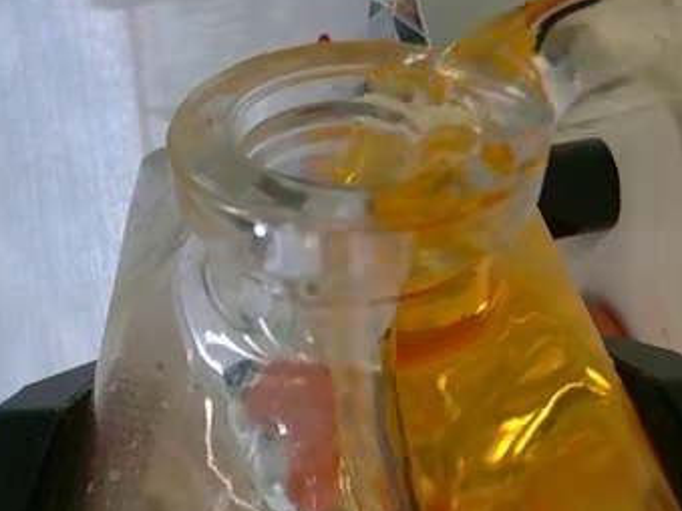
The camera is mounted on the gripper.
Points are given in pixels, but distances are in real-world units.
**Can you measure pixel (646, 447) to pixel (491, 308)?**
19 mm.

**Can you measure pixel (184, 125) to pixel (95, 451)?
a) 36 mm
b) 68 mm**
a) 36 mm

**Can you measure pixel (11, 77) to pixel (202, 471)?
a) 1111 mm
b) 198 mm
c) 625 mm
d) 352 mm**
c) 625 mm

**What depth would a depth sensor at the camera report for pixel (202, 471)?
a) 71 mm
b) 50 mm**
a) 71 mm

**Of pixel (646, 447) and pixel (11, 77), which one is farther from the camera?
a) pixel (646, 447)
b) pixel (11, 77)**
b) pixel (11, 77)

**distance from camera to pixel (184, 125)?
a) 175 mm
b) 87 mm
c) 354 mm
d) 716 mm**
b) 87 mm

**Along the viewing direction, how far away is pixel (95, 451)?
a) 74 mm
b) 46 mm
c) 117 mm
d) 187 mm**
a) 74 mm

